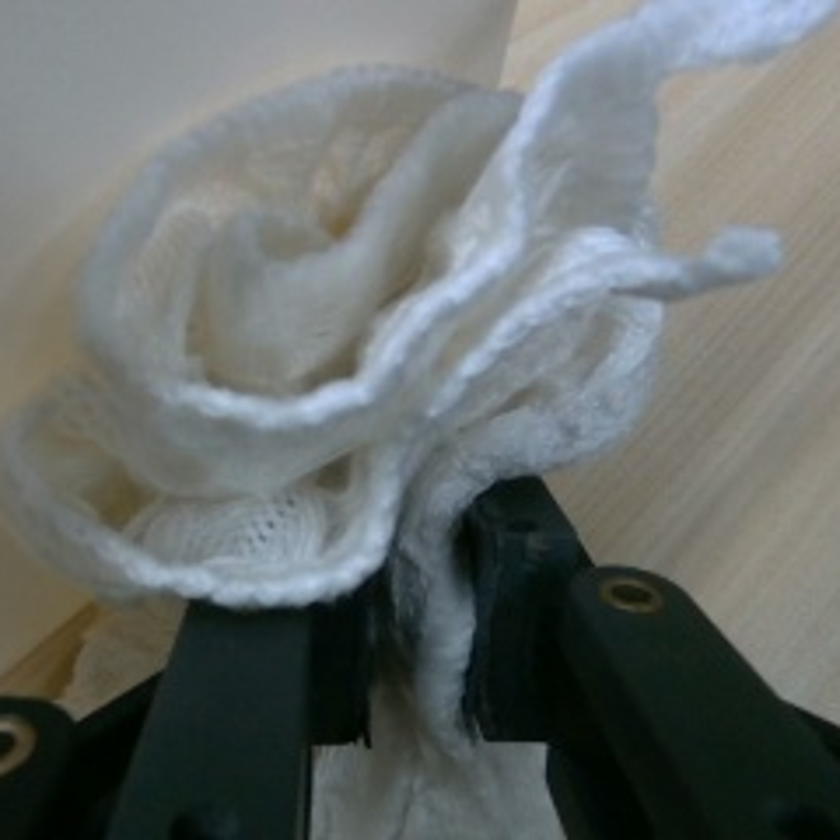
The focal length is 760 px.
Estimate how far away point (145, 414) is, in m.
0.083
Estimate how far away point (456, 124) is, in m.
0.085
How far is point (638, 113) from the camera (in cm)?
8.4
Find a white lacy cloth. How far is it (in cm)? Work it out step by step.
Location: (379, 278)
Endpoints: (100, 234), (616, 433)
Size in the image = sqrt((616 - 100)^2 + (433 - 234)^2) = 553 px
True size ≈ 6.4 cm
Depth = focal length * true size / size in the image = 760 * 6.4 / 553 = 8.8 cm
